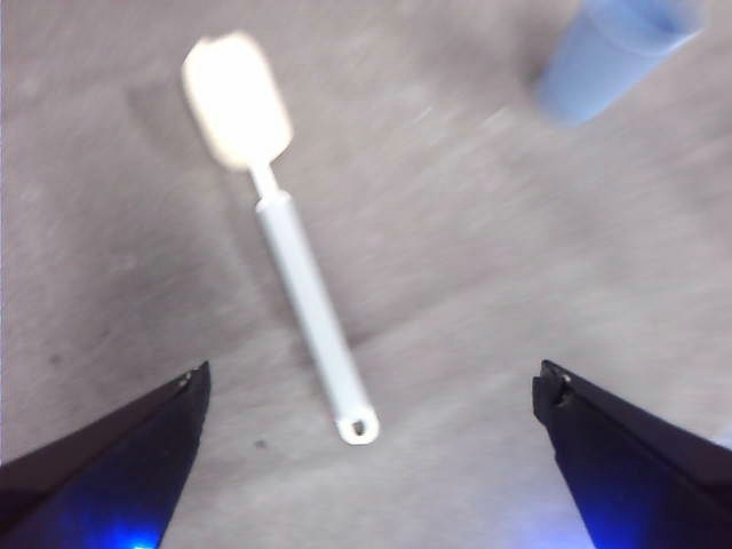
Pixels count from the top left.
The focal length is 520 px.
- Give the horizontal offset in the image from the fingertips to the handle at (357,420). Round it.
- 1 cm left
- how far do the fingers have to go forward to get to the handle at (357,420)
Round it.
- around 15 cm
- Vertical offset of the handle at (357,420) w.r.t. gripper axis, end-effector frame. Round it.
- 12 cm down
